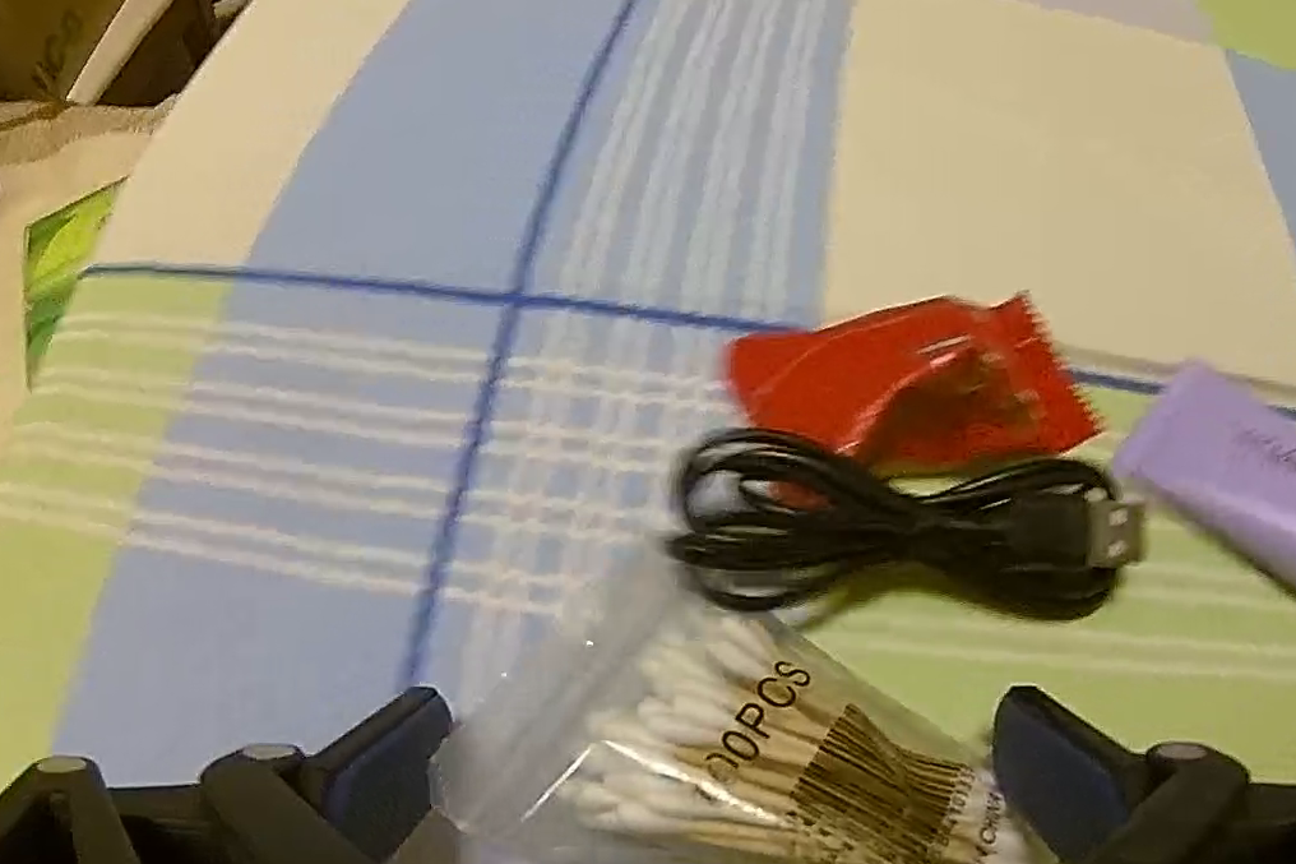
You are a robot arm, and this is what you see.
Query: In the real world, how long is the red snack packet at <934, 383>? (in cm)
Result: 6.7cm
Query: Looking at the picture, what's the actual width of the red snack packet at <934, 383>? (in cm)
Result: 3.4cm
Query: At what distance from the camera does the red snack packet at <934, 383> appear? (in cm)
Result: 18.2cm
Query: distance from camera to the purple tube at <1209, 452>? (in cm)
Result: 19.8cm
